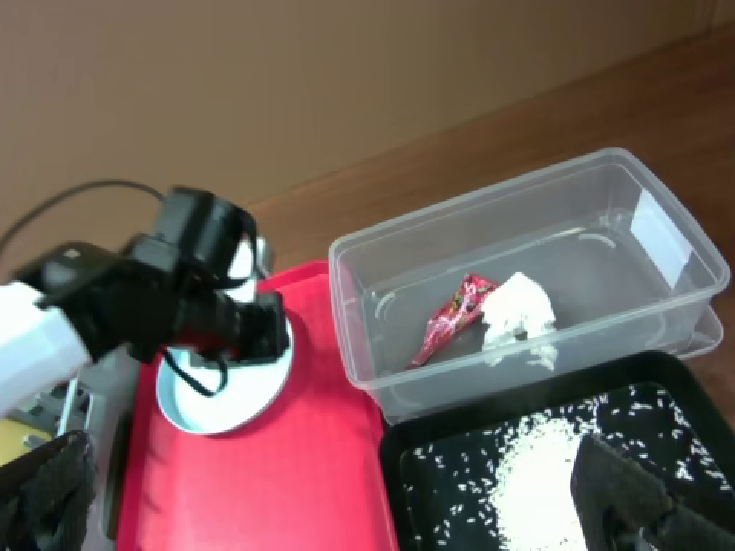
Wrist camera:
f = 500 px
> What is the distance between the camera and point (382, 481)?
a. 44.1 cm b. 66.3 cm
a
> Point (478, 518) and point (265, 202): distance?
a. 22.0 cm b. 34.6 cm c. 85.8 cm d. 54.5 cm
d
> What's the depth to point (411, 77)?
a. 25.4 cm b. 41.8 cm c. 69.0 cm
c
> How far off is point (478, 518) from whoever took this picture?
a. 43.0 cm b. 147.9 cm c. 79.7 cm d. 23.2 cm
a
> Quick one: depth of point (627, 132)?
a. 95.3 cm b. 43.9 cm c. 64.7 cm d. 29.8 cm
c
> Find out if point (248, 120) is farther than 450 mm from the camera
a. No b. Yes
b
